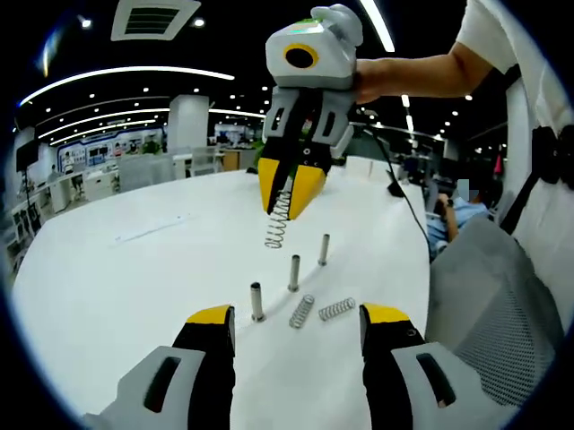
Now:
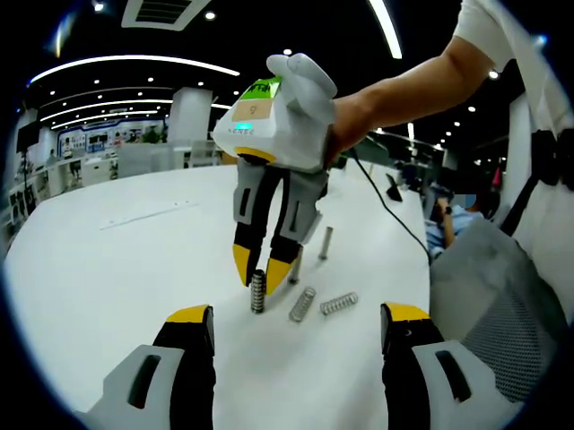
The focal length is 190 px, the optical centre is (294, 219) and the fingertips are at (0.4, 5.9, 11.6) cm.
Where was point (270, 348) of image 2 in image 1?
[271, 354]
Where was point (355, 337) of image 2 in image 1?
[352, 341]
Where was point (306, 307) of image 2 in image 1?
[305, 314]
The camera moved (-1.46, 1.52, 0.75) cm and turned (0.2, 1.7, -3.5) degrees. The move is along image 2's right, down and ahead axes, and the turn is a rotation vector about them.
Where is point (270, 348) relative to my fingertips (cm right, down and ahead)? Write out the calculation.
Same point in image 1: (271, 354)
Lens distortion: too large to triangulate
Depth ≈ 15.6 cm
Right of the camera ≈ -2.4 cm
Down from the camera ≈ 12.9 cm
Offset = (right, down, depth) - fingertips = (-2.4, 12.9, 15.6) - (0.4, 5.9, 11.6) = (-2.8, 7.0, 4.0) cm
Between the fingers? no
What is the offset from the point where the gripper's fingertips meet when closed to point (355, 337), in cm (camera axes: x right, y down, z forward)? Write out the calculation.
Same point in image 1: (352, 341)
Lens distortion: too large to triangulate
Depth ≈ 17.8 cm
Right of the camera ≈ 7.0 cm
Down from the camera ≈ 13.5 cm
Offset = (right, down, depth) - fingertips = (7.0, 13.5, 17.8) - (0.4, 5.9, 11.6) = (6.6, 7.6, 6.2) cm
Between the fingers? no
